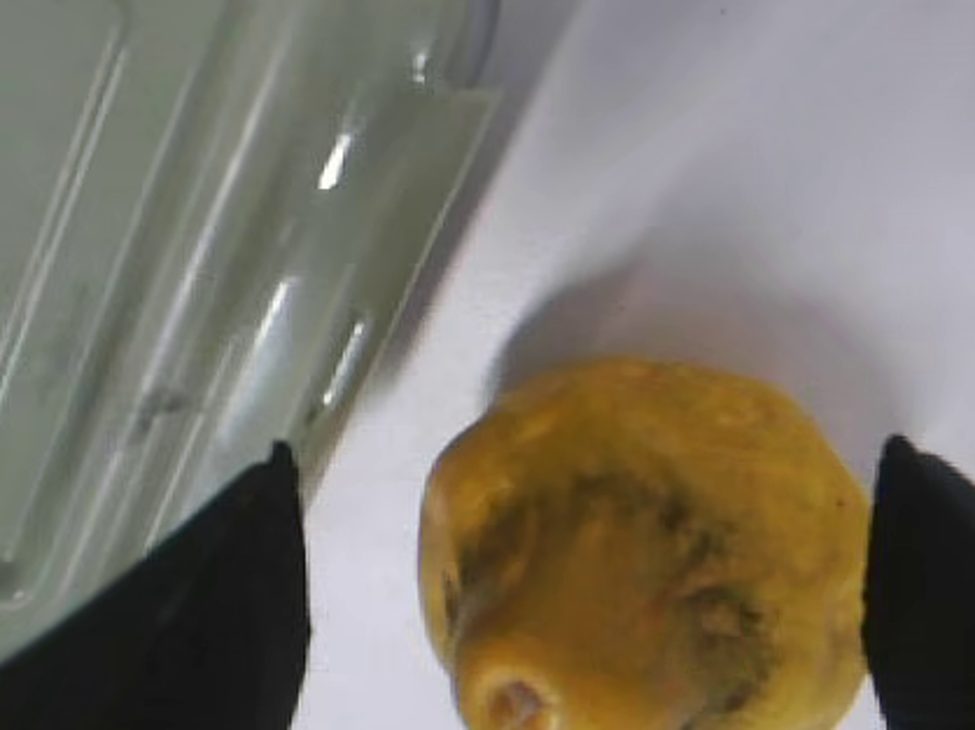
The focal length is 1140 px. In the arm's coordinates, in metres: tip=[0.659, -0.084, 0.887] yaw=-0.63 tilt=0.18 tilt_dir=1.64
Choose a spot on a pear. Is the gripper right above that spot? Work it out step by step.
Pear: pixel (649, 586)
Spot straight below the gripper: (634, 286)
Gap right in the image ≈ 0.006 m
Gap up in the image ≈ -0.027 m
Image right, in the arm's axes = (cos(yaw), sin(yaw)) = (cos(-0.63), sin(-0.63)) = (0.808, -0.589)
Image up, in the arm's axes = (-sin(yaw), cos(yaw)) = (0.589, 0.808)
Move = gap right × image right + gap up × image up = 0.006 × (0.808, -0.589) + (-0.027) × (0.589, 0.808) = (-0.011, -0.025) m
Target = tip + move = (0.659, -0.084) + (-0.011, -0.025) = (0.648, -0.109) m
Length of the move = √((-0.011)² + (-0.025)²) = 0.027 m
Lined up (within 0.02 m)? 0.027 ≥ 0.02, so no
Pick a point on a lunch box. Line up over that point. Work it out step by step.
Lunch box: pixel (103, 176)
Spot straight below the gripper: (634, 286)
Gap right in the image ≈ -0.098 m
Gap up in the image ≈ 0.019 m
Image right, in the arm's axes = (cos(yaw), sin(yaw)) = (cos(-0.63), sin(-0.63)) = (0.808, -0.589)
Image up, in the arm's axes = (-sin(yaw), cos(yaw)) = (0.589, 0.808)
Move = gap right × image right + gap up × image up = -0.098 × (0.808, -0.589) + 0.019 × (0.589, 0.808) = (-0.068, 0.073) m
Target = tip + move = (0.659, -0.084) + (-0.068, 0.073) = (0.591, -0.011) m
Length of the move = √((-0.068)² + 0.073²) = 0.100 m
Lined up before moving (within 0.02 m)? 0.100 ≥ 0.02, so no
